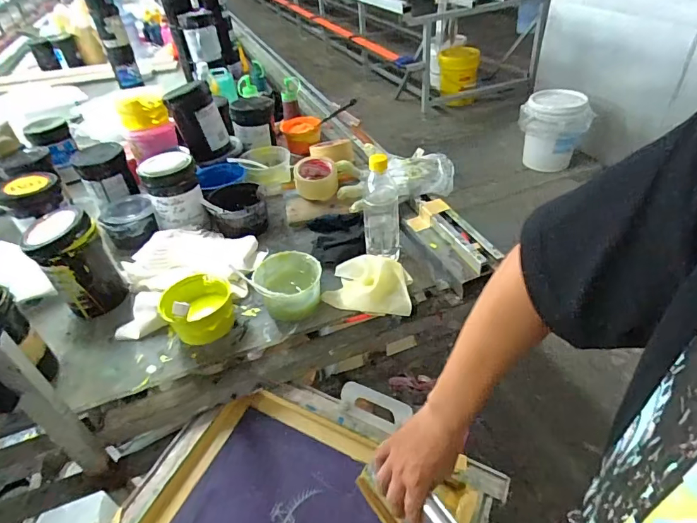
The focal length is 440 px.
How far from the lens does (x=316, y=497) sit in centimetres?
66.5

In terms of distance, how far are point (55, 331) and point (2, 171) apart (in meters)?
0.482

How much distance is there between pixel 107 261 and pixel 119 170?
32.6 centimetres

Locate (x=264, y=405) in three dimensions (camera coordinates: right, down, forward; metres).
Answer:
(-0.148, 0.252, 0.773)

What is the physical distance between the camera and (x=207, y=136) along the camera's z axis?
1.119 metres

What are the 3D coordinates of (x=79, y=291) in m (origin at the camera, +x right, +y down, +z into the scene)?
(-0.480, 0.053, 0.784)

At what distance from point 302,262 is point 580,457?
1131 millimetres

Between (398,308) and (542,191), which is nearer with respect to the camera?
(398,308)

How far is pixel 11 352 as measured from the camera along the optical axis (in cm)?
53.7

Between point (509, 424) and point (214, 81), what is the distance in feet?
4.844

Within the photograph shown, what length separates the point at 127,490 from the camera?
74.4cm

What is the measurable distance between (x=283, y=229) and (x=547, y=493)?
112.9cm

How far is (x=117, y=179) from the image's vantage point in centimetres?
104.5

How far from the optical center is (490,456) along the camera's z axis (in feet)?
4.499

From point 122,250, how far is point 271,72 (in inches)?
59.38

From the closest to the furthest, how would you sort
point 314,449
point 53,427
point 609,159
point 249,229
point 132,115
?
point 53,427, point 314,449, point 249,229, point 132,115, point 609,159

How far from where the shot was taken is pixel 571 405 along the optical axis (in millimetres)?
1374

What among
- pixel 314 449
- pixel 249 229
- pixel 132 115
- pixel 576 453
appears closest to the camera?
pixel 314 449

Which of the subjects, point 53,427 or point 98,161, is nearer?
point 53,427

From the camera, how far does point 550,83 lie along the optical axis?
7.554 ft

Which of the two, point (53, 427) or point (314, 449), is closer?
point (53, 427)

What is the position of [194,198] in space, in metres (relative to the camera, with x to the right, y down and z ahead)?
(-0.330, -0.136, 0.945)

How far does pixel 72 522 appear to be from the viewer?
1059 mm
